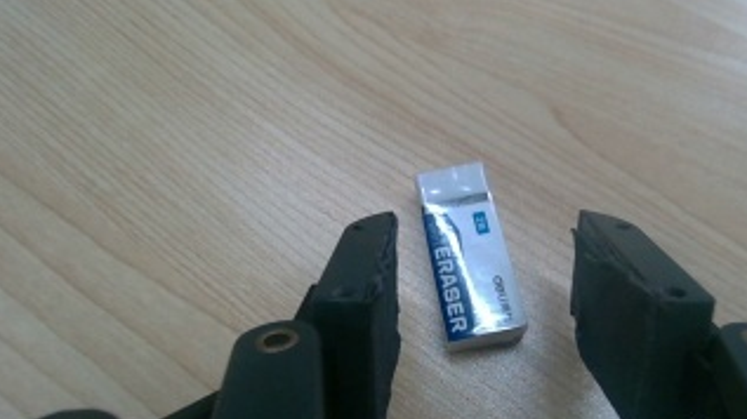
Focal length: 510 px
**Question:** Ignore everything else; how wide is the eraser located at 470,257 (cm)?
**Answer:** Side to side, the width of the eraser located at 470,257 is about 1.7 centimetres.

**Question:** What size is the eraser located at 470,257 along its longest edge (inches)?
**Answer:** The physical length of the eraser located at 470,257 comes to roughly 1.7 inches.

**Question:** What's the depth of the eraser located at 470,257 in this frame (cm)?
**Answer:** The eraser located at 470,257 sits 11.8 centimetres from the camera.

